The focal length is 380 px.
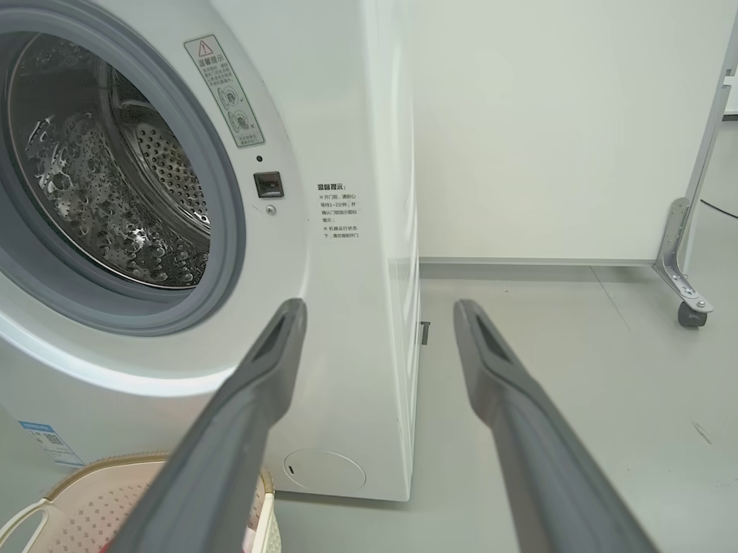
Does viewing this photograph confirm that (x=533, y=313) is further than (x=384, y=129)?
Yes

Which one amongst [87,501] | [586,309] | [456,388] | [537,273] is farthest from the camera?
[537,273]

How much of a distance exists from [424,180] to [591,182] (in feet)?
1.196

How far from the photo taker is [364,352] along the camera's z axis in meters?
0.365

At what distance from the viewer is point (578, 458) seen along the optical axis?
0.062m

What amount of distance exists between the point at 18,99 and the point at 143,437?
437 mm

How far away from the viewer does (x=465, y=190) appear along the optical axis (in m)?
0.898

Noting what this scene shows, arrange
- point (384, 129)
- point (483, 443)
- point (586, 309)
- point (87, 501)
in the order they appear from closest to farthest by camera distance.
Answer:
point (384, 129)
point (87, 501)
point (483, 443)
point (586, 309)

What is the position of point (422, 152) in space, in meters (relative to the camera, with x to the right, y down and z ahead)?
(0.117, -0.278, 0.871)

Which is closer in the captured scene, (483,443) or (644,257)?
(483,443)

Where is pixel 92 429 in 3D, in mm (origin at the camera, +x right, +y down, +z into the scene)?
(-389, 215, 500)

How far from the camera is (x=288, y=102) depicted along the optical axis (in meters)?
0.268

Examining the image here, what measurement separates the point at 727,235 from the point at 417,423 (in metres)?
1.192

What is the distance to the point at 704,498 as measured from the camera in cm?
47.9

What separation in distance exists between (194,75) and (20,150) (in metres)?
0.328

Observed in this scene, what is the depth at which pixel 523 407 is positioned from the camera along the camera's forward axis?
7.3cm

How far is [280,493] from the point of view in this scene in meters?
0.550

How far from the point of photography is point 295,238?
1.092 feet

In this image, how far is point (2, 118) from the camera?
39.7 centimetres

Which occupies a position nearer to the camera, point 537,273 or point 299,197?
point 299,197

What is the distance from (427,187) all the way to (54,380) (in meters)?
0.779

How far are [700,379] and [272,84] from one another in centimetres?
84.4

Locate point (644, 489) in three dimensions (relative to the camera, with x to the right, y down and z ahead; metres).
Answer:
(0.388, 0.300, 0.501)
